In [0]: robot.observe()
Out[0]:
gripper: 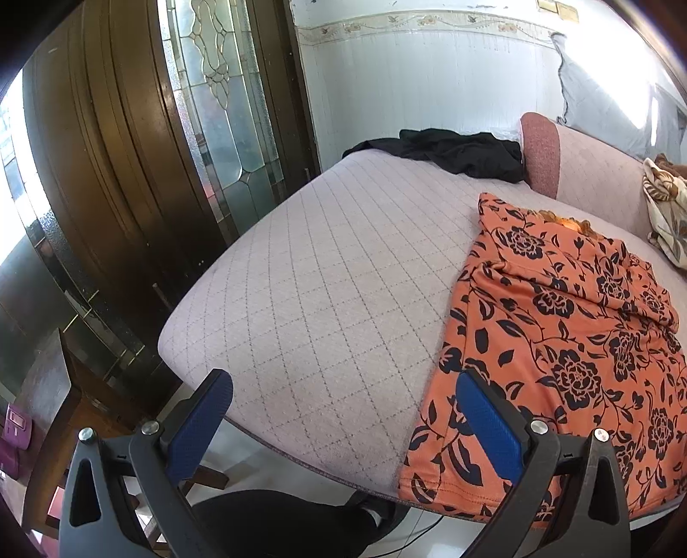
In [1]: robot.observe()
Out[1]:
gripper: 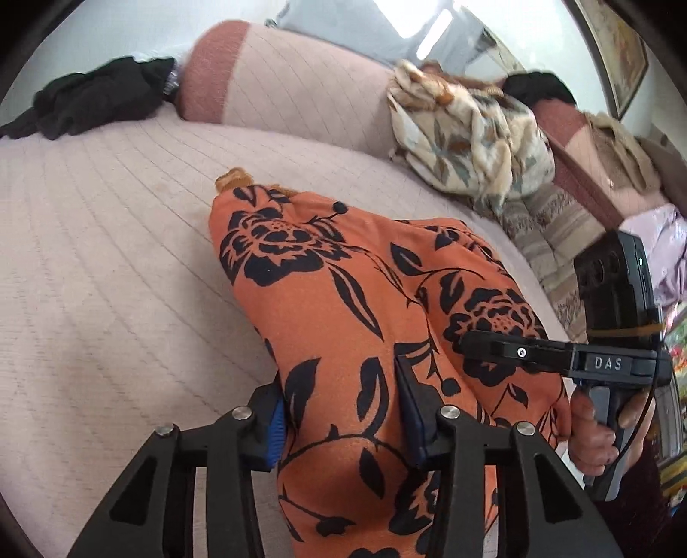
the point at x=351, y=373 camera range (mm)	102
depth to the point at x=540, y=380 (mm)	147
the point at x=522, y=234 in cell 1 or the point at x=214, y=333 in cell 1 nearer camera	point at x=214, y=333 in cell 1
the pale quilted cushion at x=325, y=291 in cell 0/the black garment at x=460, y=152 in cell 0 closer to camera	pale quilted cushion
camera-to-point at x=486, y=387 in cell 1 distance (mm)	157
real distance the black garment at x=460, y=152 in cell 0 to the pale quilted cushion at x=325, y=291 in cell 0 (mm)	513
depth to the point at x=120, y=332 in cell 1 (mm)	126
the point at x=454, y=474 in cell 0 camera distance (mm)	158
